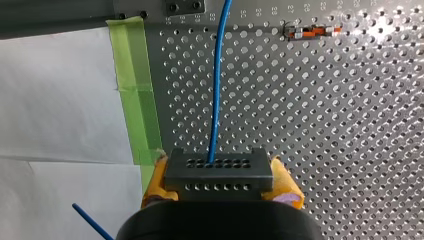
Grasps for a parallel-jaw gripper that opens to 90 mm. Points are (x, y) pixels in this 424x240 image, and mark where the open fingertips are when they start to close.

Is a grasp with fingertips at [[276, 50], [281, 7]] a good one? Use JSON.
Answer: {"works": false, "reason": "slips"}

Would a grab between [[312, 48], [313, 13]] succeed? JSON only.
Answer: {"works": true}

